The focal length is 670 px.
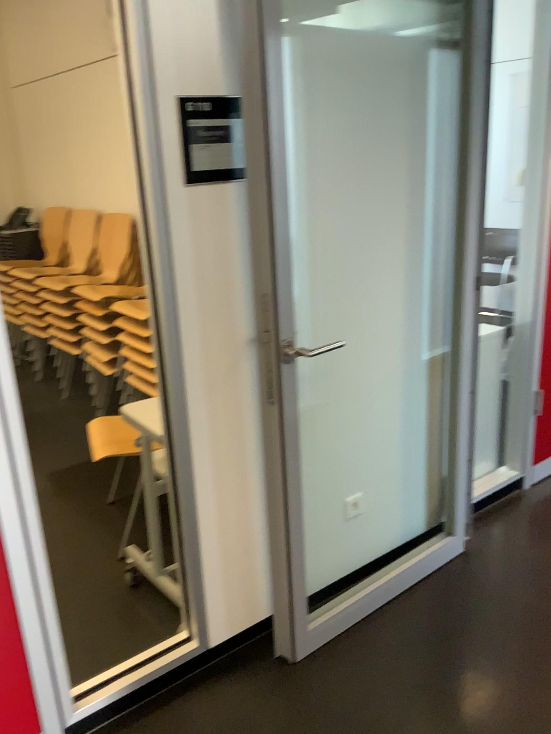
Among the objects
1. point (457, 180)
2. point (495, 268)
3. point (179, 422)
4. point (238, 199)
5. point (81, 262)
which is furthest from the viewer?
point (81, 262)

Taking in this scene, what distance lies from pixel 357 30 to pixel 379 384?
1.15 metres

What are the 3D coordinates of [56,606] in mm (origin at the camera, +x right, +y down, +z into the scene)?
(-806, 884, 2460)

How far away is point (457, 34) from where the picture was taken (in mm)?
2152

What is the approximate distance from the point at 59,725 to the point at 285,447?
3.23 ft

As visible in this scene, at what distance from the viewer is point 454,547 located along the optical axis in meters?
2.67

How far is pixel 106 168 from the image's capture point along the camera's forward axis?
14.3 feet

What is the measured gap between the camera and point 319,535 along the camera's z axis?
2355 mm

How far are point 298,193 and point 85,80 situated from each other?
9.61 feet

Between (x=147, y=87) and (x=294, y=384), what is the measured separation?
0.97 metres

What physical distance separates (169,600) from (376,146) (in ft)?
5.48

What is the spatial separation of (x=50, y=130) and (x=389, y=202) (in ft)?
10.8

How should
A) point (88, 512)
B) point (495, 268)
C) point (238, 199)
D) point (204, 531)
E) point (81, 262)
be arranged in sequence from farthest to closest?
point (81, 262) → point (88, 512) → point (495, 268) → point (204, 531) → point (238, 199)

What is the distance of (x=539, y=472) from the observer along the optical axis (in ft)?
10.4

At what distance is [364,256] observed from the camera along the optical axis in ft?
7.22

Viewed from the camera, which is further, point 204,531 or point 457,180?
point 457,180

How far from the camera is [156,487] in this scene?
2.17 meters

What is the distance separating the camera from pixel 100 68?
13.4 feet

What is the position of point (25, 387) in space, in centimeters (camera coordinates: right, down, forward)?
(-131, 11, 350)

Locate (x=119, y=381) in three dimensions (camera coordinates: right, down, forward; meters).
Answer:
(-0.82, 0.08, 3.51)

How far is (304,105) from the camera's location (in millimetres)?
1908

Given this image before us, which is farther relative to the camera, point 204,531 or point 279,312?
point 204,531

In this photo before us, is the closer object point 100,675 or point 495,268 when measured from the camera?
point 100,675
